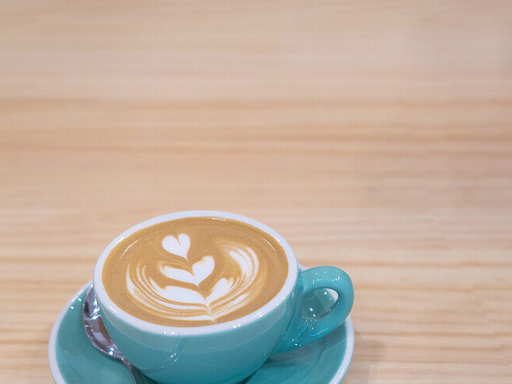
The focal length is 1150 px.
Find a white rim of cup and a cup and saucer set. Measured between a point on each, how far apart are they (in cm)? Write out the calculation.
White rim of cup: pixel (201, 328), depth ≈ 54.0 cm
Cup and saucer set: pixel (206, 355), depth ≈ 54.6 cm
Offset in the image plane ≈ 1.3 cm
Depth offset = 54.6 - 54.0 = 0.6 cm
Total distance = sqrt(offset in the image plane^2 + depth offset^2) = sqrt(1.3^2 + 0.6^2) = 1.4 cm
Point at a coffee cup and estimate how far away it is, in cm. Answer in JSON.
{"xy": [210, 298], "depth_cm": 57.0}
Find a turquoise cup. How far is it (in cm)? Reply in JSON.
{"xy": [230, 337], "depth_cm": 54.3}
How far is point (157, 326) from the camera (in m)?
0.543
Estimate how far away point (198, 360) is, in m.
0.548
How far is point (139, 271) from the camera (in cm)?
58.8
